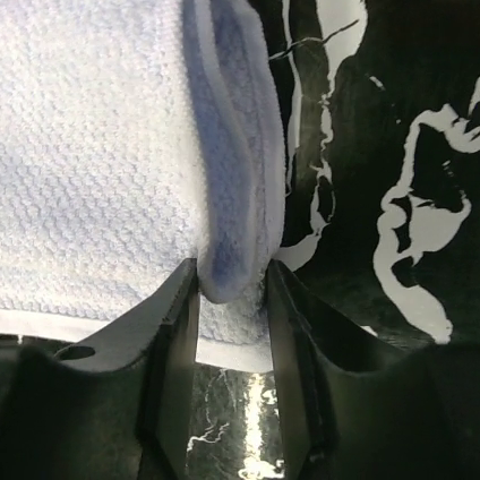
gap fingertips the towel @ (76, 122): 70 mm
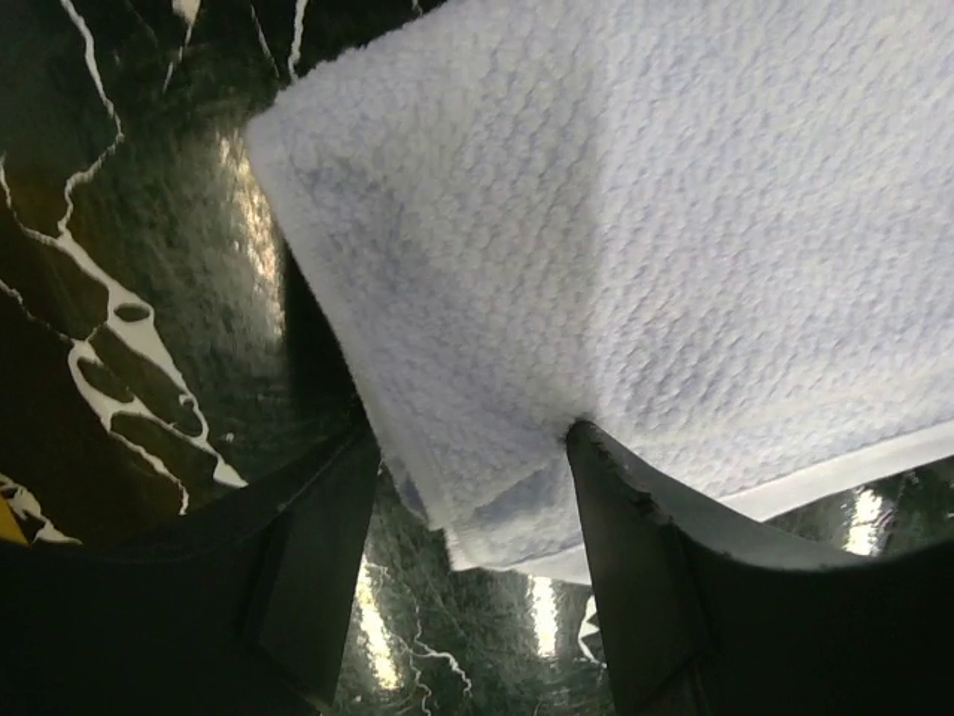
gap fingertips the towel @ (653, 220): 68 mm
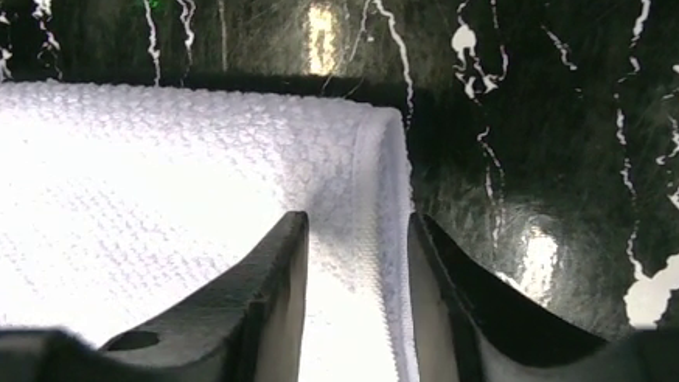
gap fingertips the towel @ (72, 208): 105 mm
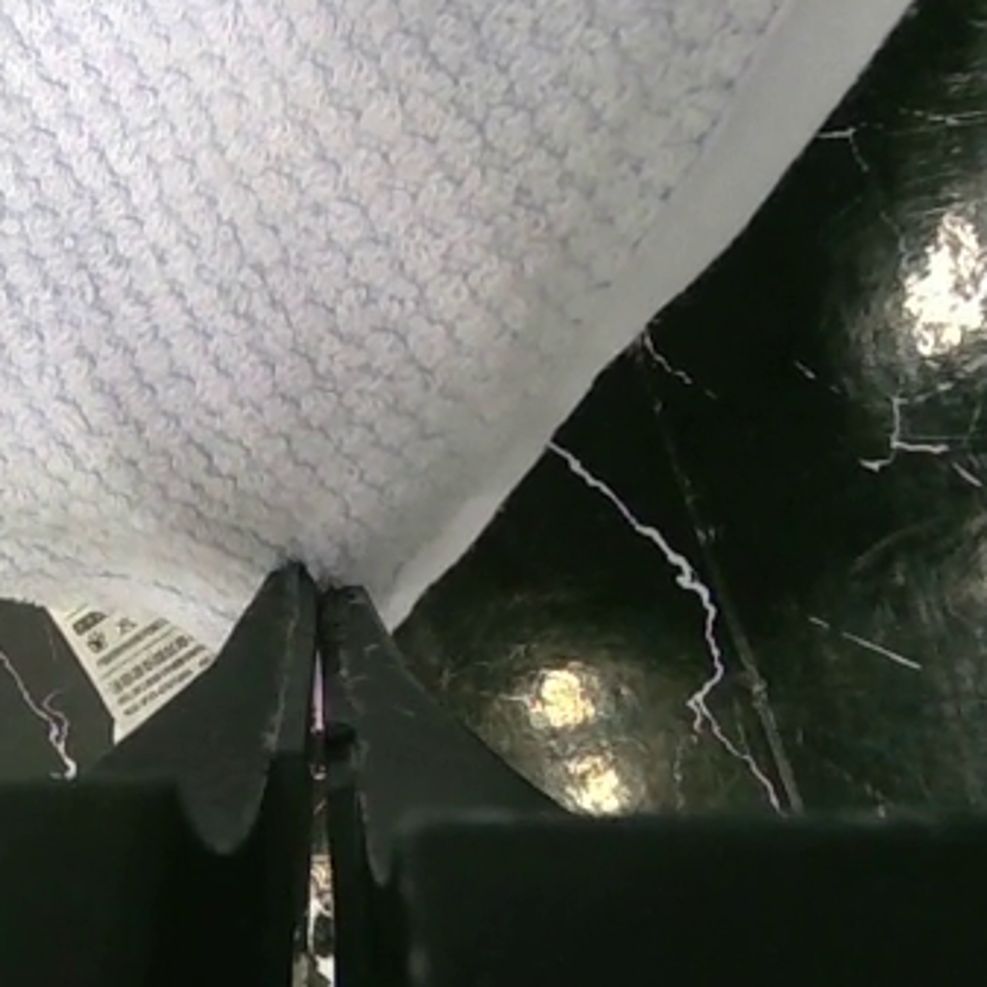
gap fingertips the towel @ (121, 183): 60 mm
